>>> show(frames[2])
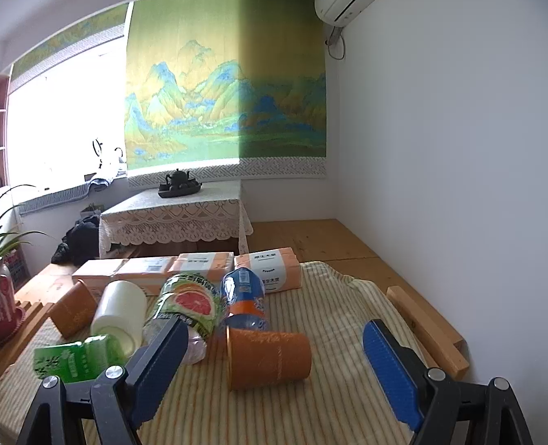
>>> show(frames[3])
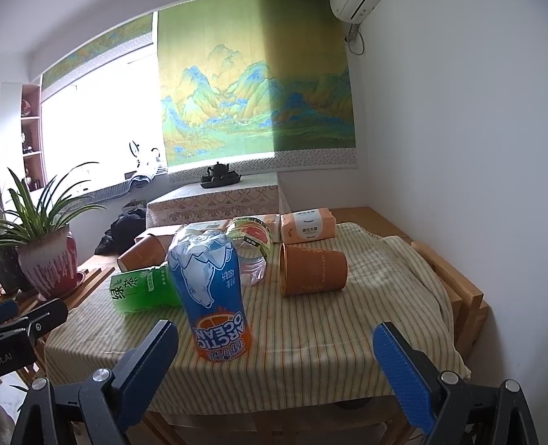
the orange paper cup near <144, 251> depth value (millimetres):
427
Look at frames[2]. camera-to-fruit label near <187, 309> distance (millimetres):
264
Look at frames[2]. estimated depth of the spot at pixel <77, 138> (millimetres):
2021
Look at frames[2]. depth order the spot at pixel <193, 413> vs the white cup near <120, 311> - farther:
white cup near <120, 311>
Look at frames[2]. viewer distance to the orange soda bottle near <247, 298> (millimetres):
307
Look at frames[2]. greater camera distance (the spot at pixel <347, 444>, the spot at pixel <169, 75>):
spot at pixel <169, 75>
